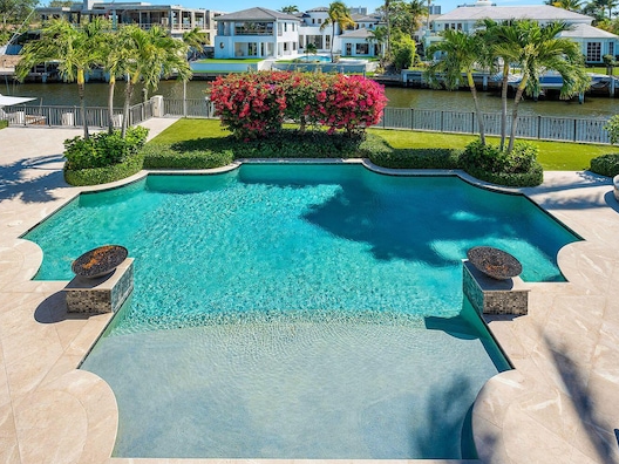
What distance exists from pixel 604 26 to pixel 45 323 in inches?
3203

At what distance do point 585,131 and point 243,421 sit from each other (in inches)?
853

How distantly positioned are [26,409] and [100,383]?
0.89m

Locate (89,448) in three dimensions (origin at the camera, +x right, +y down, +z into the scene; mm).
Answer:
(-2425, 2386, 5626)

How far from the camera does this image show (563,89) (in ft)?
50.6

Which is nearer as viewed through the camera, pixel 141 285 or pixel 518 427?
pixel 518 427

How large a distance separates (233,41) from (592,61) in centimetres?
4162

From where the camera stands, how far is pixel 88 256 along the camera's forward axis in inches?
352

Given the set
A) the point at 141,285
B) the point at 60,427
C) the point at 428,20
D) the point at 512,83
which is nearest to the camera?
the point at 60,427

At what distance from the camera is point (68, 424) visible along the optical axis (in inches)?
233

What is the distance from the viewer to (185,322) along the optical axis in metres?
8.73

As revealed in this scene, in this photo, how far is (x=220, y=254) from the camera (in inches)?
456

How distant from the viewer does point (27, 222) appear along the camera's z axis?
12.6 metres

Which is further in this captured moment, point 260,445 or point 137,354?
point 137,354

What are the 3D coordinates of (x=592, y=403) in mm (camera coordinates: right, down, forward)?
(3477, 2114, 6585)

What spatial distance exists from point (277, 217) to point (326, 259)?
9.99 feet

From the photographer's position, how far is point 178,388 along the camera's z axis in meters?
6.95

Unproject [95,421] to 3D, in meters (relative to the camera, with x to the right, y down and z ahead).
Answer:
(-2.52, 2.23, 6.01)

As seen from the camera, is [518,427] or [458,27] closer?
[518,427]

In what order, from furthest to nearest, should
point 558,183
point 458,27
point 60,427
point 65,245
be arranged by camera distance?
1. point 458,27
2. point 558,183
3. point 65,245
4. point 60,427

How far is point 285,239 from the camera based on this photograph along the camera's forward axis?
12488 mm

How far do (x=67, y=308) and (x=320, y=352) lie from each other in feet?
14.0

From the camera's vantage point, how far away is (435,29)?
67.6 m
